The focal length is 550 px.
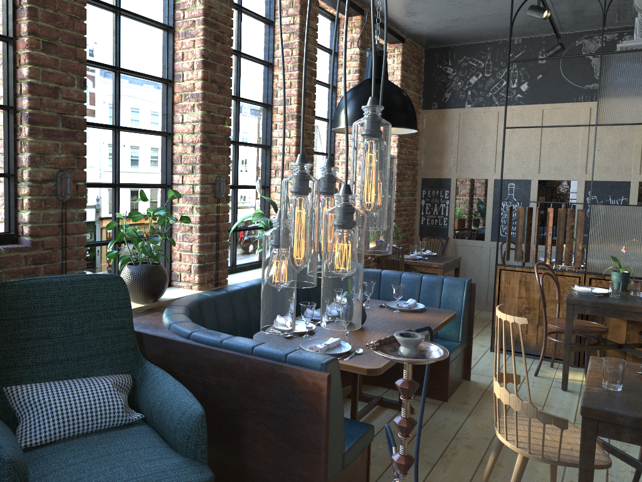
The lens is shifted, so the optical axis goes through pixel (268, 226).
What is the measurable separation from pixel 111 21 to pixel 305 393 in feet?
7.78

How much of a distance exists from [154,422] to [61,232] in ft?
3.36

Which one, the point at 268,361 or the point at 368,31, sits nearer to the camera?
the point at 268,361

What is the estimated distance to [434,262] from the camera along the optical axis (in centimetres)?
597

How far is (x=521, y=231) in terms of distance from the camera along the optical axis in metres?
5.03

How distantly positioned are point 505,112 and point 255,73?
2337 millimetres

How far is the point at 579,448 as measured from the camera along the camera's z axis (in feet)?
7.70

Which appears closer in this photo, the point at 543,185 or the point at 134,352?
the point at 134,352

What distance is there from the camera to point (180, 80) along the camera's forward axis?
11.8 feet

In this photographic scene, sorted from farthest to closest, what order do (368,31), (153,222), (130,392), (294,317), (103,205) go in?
1. (368,31)
2. (153,222)
3. (103,205)
4. (130,392)
5. (294,317)

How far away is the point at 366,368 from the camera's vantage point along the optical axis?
265 cm

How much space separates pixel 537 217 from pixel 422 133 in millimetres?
2580

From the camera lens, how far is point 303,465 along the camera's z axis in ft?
7.38

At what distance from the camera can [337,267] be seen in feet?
3.29

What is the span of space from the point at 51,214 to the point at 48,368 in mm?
723

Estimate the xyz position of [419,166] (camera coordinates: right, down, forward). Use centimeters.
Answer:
(198, -79, 725)

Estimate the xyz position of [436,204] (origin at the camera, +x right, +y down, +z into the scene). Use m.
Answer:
(2.17, -0.28, 7.17)

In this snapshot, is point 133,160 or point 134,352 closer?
point 134,352

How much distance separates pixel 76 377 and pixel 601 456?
223 centimetres

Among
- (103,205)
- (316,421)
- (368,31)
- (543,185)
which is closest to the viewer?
(316,421)

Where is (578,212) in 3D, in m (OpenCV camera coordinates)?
(2.68, -0.12, 4.77)

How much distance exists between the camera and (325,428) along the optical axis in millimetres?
2188

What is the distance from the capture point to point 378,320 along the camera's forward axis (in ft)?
11.8
